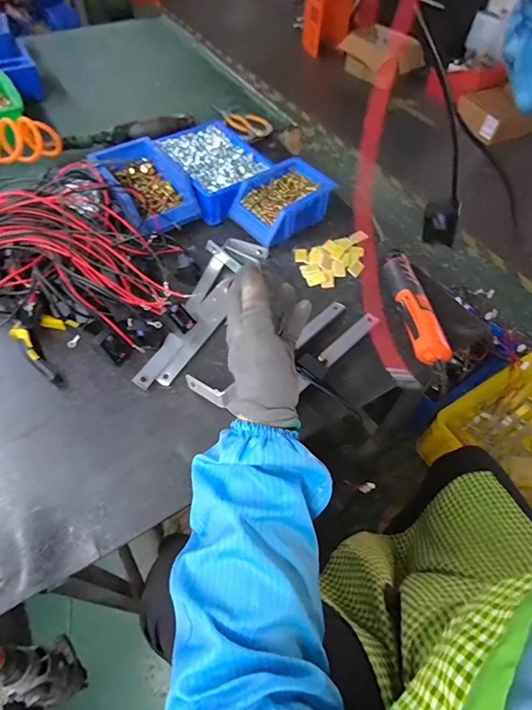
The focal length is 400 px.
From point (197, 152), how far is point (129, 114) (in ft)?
1.02

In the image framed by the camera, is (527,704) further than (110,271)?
No

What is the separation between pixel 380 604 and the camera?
492 mm

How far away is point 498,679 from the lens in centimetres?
19.9

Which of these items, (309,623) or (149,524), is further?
(149,524)

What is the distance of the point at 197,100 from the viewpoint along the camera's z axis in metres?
0.94

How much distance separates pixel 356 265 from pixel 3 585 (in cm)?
61.0

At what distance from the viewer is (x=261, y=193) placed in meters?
0.68

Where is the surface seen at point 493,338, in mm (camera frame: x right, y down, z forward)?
(749, -54, 1306)

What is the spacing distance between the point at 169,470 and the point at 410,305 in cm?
39.0

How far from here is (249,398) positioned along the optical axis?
0.35 m

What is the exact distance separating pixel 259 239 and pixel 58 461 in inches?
17.21

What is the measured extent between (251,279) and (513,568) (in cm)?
53.5

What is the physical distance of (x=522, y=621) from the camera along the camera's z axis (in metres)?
0.21

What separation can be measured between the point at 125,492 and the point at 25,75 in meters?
0.95

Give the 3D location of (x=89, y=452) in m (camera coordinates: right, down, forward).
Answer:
(-0.208, 0.114, 0.467)

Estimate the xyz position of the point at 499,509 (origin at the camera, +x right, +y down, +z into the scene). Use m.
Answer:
(0.374, 0.247, 0.634)

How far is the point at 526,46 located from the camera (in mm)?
218

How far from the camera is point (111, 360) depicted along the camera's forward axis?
0.53 m

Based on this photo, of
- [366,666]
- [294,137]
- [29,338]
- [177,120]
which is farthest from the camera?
[294,137]

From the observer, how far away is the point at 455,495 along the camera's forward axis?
0.69m

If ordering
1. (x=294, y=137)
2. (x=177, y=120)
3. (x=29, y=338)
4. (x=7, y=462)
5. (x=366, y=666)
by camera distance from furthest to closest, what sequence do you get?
(x=294, y=137) → (x=177, y=120) → (x=29, y=338) → (x=7, y=462) → (x=366, y=666)

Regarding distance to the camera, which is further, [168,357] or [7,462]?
[168,357]
